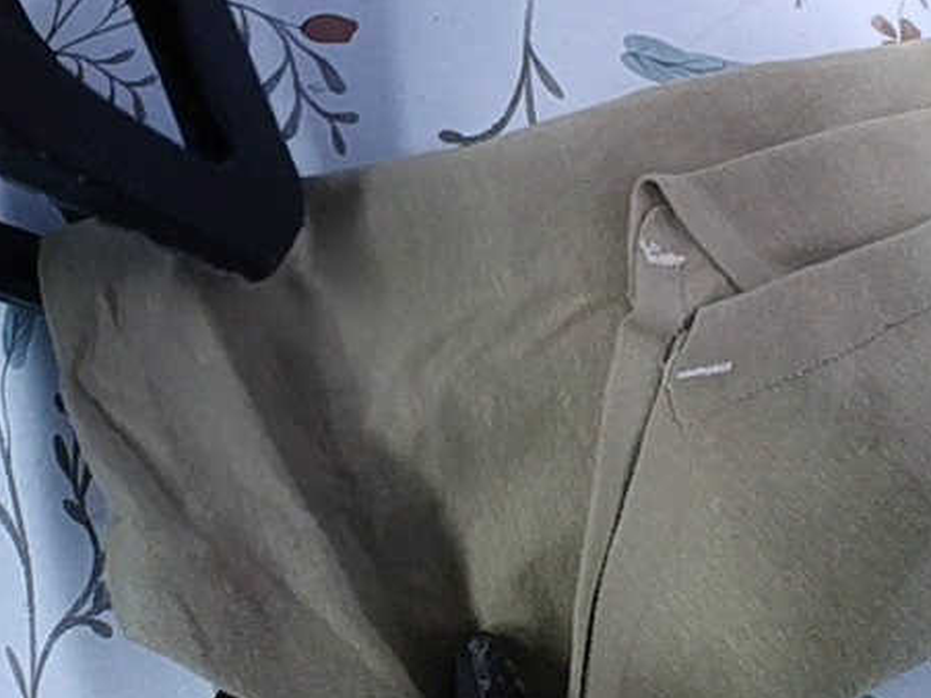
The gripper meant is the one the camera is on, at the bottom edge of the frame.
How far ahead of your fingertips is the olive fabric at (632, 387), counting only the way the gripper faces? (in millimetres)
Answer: 17 millimetres
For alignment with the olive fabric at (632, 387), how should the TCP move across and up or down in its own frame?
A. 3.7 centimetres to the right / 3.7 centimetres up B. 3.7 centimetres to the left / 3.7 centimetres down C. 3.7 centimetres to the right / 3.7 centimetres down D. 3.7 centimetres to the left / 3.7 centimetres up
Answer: A
